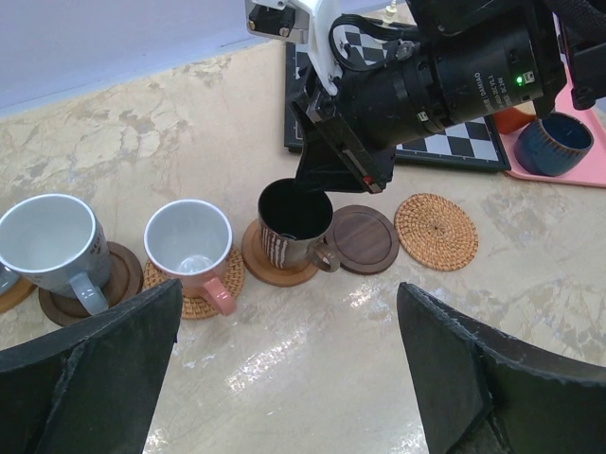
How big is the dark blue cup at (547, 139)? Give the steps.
True size ≈ 8.1 cm
Edges: (531, 123), (573, 165)
Size in the image = √((573 − 531)² + (165 − 123)²) = 59 px
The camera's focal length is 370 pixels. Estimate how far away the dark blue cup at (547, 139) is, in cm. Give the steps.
Depth = focal length × true size ÷ size in the image = 370 × 8.1 ÷ 59 = 50.8 cm
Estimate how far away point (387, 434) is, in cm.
33.3
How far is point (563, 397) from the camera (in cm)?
5.4
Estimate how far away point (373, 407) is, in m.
0.34
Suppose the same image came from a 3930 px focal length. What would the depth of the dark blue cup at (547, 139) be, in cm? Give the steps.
Depth = focal length × true size ÷ size in the image = 3930 × 8.1 ÷ 59 = 539.5 cm
